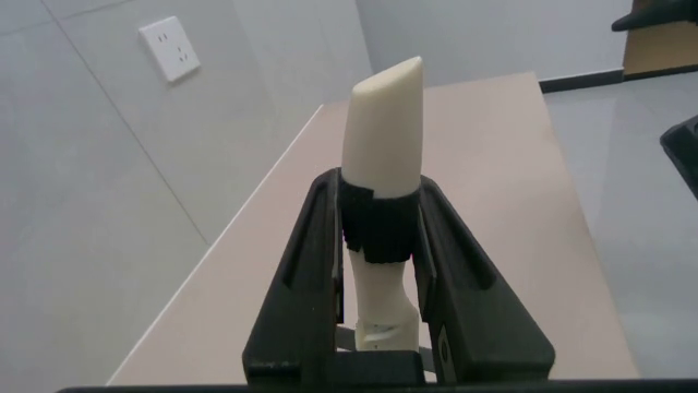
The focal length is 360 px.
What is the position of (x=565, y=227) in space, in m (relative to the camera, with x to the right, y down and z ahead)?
(0.294, 0.037, 0.477)

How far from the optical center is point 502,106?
0.809 metres

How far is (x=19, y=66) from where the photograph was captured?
0.384 meters

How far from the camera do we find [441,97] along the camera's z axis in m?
0.942

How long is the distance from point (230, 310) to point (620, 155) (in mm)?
2182

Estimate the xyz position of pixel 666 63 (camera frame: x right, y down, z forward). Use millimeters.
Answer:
(2175, -931, 2397)

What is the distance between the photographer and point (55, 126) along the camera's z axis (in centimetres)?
41.3

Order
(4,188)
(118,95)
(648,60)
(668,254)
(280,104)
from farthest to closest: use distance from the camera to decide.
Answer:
(648,60), (668,254), (280,104), (118,95), (4,188)

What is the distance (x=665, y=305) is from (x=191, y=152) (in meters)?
1.562

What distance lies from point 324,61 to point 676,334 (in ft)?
4.699

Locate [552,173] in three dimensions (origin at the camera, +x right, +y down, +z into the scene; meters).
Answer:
(0.333, -0.045, 0.577)

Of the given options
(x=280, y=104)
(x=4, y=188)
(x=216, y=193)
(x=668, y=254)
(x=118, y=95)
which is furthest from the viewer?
(x=668, y=254)

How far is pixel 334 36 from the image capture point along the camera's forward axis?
1197 millimetres

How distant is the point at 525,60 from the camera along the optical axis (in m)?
2.291

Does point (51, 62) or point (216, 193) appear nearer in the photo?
point (51, 62)

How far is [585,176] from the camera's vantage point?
181.5 centimetres

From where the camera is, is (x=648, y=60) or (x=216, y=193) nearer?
(x=216, y=193)

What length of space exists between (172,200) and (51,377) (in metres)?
0.266

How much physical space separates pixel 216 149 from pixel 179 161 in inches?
3.58

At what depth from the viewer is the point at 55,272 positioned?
0.406 meters

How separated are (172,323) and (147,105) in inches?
13.06

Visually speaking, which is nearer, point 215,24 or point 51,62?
point 51,62

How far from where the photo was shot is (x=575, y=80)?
2.380 metres
